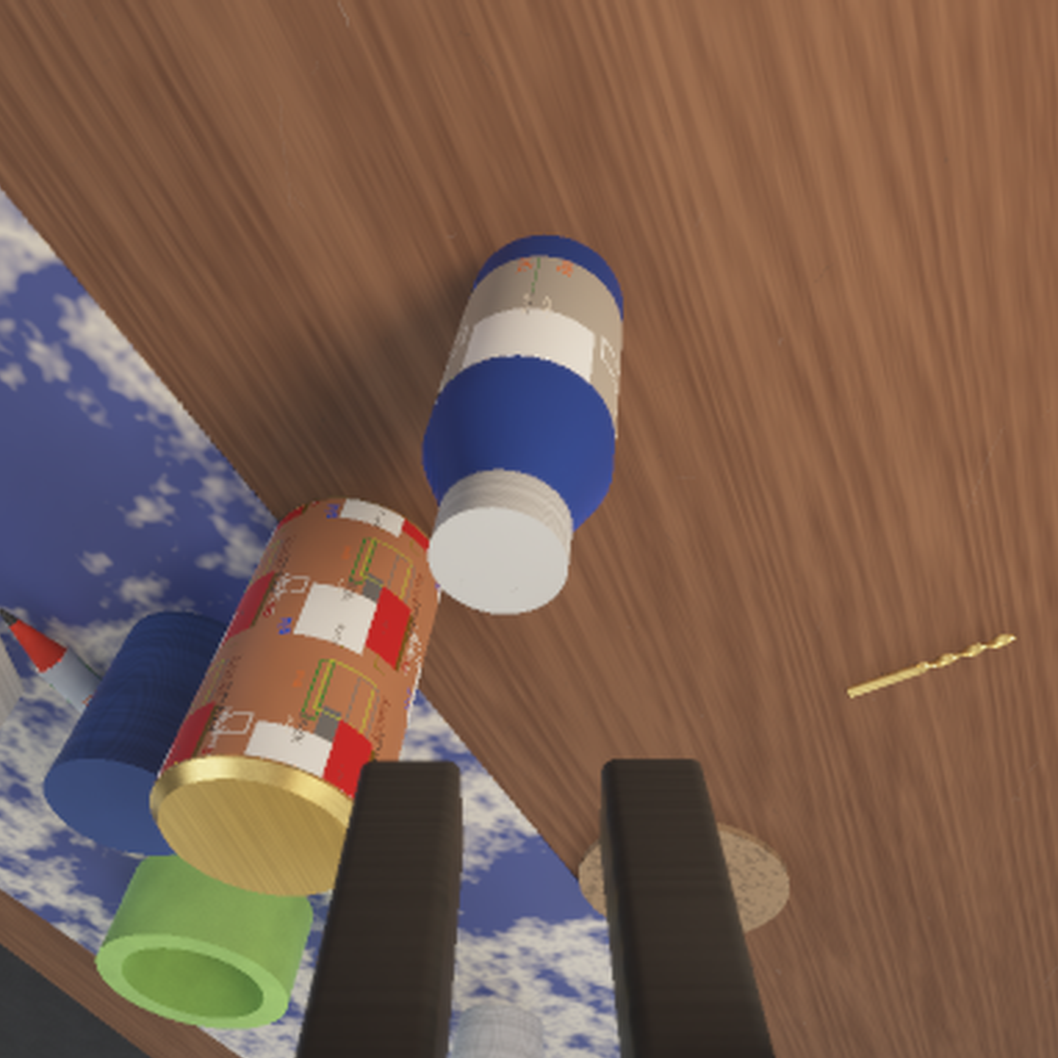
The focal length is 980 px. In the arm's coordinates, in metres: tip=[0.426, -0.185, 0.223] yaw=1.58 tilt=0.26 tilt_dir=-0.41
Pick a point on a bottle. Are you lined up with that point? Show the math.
Bottle: pixel (524, 422)
Where the gripper would land: (599, 232)
Error right in the image ≈ -0.011 m
Error up in the image ≈ -0.006 m
Image right, in the arm's axes = (cos(yaw), sin(yaw)) = (cos(1.58), sin(1.58)) = (-0.009, 1.000)
Image up, in the arm's axes = (-sin(yaw), cos(yaw)) = (-1.000, -0.009)
Move = error right × image right + error up × image up = -0.011 × (-0.009, 1.000) + (-0.006) × (-1.000, -0.009) = (0.006, -0.011) m
Target = tip + move = (0.426, -0.185) + (0.006, -0.011) = (0.432, -0.196) m
Length of the move = √(0.006² + (-0.011)²) = 0.013 m
Lined up (within 0.02 m)? 0.013 < 0.02, so yes
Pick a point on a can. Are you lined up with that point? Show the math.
Can: pixel (300, 699)
Where the gripper would land: (599, 232)
Error right in the image ≈ -0.076 m
Error up in the image ≈ -0.099 m
Image right, in the arm's axes = (cos(yaw), sin(yaw)) = (cos(1.58), sin(1.58)) = (-0.009, 1.000)
Image up, in the arm's axes = (-sin(yaw), cos(yaw)) = (-1.000, -0.009)
Move = error right × image right + error up × image up = -0.076 × (-0.009, 1.000) + (-0.099) × (-1.000, -0.009) = (0.100, -0.075) m
Target = tip + move = (0.426, -0.185) + (0.100, -0.075) = (0.526, -0.260) m
Length of the move = √(0.100² + (-0.075)²) = 0.125 m
Lined up (within 0.02 m)? 0.125 ≥ 0.02, so no
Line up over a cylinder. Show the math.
Cylinder: pixel (131, 732)
Where the gripper would land: (599, 232)
Error right in the image ≈ -0.160 m
Error up in the image ≈ -0.166 m
Image right, in the arm's axes = (cos(yaw), sin(yaw)) = (cos(1.58), sin(1.58)) = (-0.009, 1.000)
Image up, in the arm's axes = (-sin(yaw), cos(yaw)) = (-1.000, -0.009)
Move = error right × image right + error up × image up = -0.160 × (-0.009, 1.000) + (-0.166) × (-1.000, -0.009) = (0.167, -0.159) m
Target = tip + move = (0.426, -0.185) + (0.167, -0.159) = (0.593, -0.344) m
Length of the move = √(0.167² + (-0.159)²) = 0.231 m
Already lined up (within 0.02 m)? 0.231 ≥ 0.02, so no
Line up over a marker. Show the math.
Marker: pixel (56, 663)
Where the gripper would land: (599, 232)
Error right in the image ≈ -0.221 m
Error up in the image ≈ -0.190 m
Image right, in the arm's axes = (cos(yaw), sin(yaw)) = (cos(1.58), sin(1.58)) = (-0.009, 1.000)
Image up, in the arm's axes = (-sin(yaw), cos(yaw)) = (-1.000, -0.009)
Move = error right × image right + error up × image up = -0.221 × (-0.009, 1.000) + (-0.190) × (-1.000, -0.009) = (0.192, -0.219) m
Target = tip + move = (0.426, -0.185) + (0.192, -0.219) = (0.618, -0.404) m
Length of the move = √(0.192² + (-0.219)²) = 0.291 m
Already lined up (within 0.02 m)? 0.291 ≥ 0.02, so no
